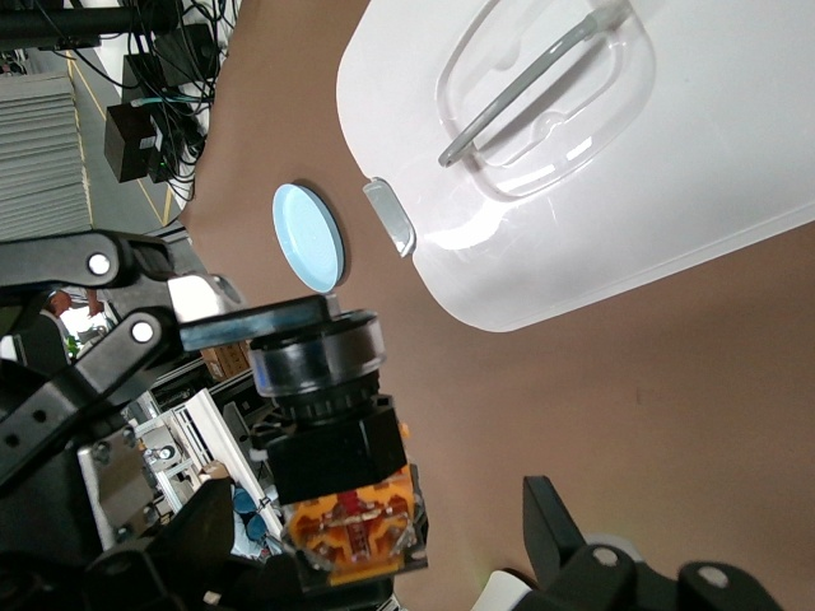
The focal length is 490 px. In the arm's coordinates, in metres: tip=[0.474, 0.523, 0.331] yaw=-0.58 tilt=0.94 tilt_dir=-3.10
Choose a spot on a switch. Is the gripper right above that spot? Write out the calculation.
Switch: pixel (334, 438)
Spot straight below the gripper: (378, 486)
Error right in the image ~ -0.011 m
Error up in the image ~ 0.022 m
Image right, in the arm's axes = (cos(yaw), sin(yaw)) = (cos(-0.58), sin(-0.58)) = (0.836, -0.548)
Image up, in the arm's axes = (-sin(yaw), cos(yaw)) = (0.548, 0.836)
Move = error right * image right + error up * image up = -0.011 * (0.836, -0.548) + 0.022 * (0.548, 0.836) = (0.003, 0.024) m
New position = tip + move = (0.474, 0.523) + (0.003, 0.024) = (0.477, 0.547) m
Distance to move = sqrt(0.003**2 + 0.024**2) = 0.024 m
Lined up (within 0.02 m)? 0.024 >= 0.02, so no
